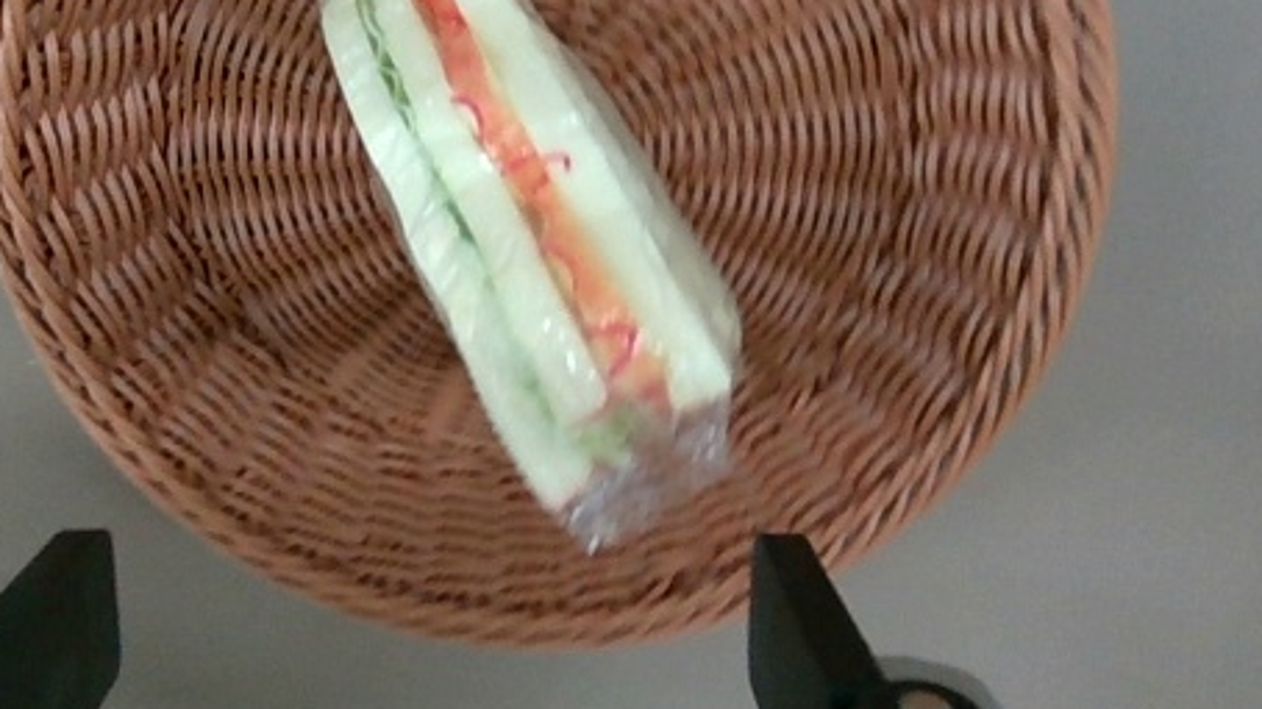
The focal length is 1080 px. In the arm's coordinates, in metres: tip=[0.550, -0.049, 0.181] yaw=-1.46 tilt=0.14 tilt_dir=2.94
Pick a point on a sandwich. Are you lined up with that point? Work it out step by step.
Sandwich: at (521, 221)
Where the gripper would land: (475, 359)
Gap right in the picture ≈ 0.010 m
Gap up in the picture ≈ 0.026 m
Picture right, in the arm's axes = (cos(yaw), sin(yaw)) = (cos(-1.46), sin(-1.46)) = (0.111, -0.994)
Picture up, in the arm's axes = (-sin(yaw), cos(yaw)) = (0.994, 0.111)
Move = gap right × picture right + gap up × picture up = 0.010 × (0.111, -0.994) + 0.026 × (0.994, 0.111) = (0.027, -0.007) m
New position = tip + move = (0.550, -0.049) + (0.027, -0.007) = (0.577, -0.056) m
Length of the move = √(0.027² + (-0.007)²) = 0.028 m
Lined up (within 0.02 m)? 0.028 ≥ 0.02, so no
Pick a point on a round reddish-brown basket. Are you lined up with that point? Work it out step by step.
Round reddish-brown basket: at (879, 162)
Where the gripper would land: (475, 359)
Gap right in the picture ≈ 0.111 m
Gap up in the picture ≈ 0.017 m
Picture right, in the arm's axes = (cos(yaw), sin(yaw)) = (cos(-1.46), sin(-1.46)) = (0.111, -0.994)
Picture up, in the arm's axes = (-sin(yaw), cos(yaw)) = (0.994, 0.111)
Move = gap right × picture right + gap up × picture up = 0.111 × (0.111, -0.994) + 0.017 × (0.994, 0.111) = (0.029, -0.108) m
New position = tip + move = (0.550, -0.049) + (0.029, -0.108) = (0.579, -0.157) m
Length of the move = √(0.029² + (-0.108)²) = 0.112 m
Lined up (within 0.02 m)? 0.112 ≥ 0.02, so no
